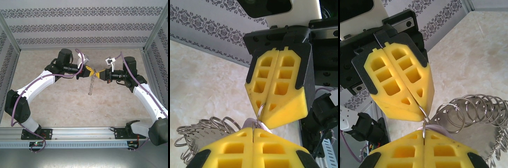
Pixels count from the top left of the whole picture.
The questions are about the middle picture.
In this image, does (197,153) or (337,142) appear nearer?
(197,153)

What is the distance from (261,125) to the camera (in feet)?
0.324

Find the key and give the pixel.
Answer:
(247, 122)

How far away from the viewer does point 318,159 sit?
424mm

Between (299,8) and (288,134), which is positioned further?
(288,134)

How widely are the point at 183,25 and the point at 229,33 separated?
21.2cm

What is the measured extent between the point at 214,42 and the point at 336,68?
0.622 m

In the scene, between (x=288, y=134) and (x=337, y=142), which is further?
(x=337, y=142)

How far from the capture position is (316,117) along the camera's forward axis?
444 mm

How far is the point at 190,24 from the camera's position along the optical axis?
2.018 feet

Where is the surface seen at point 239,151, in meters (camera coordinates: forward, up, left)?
(0.072, -0.036, 0.008)

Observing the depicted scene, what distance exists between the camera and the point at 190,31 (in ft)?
2.089

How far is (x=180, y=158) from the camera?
30.2cm

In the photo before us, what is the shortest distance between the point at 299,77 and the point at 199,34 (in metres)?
0.654

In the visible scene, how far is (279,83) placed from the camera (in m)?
0.106

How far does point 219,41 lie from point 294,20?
22.71 inches

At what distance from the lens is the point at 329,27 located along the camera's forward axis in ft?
0.387

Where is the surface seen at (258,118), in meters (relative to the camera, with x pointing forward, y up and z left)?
(0.103, -0.026, -0.003)

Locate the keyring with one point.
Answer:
(209,122)
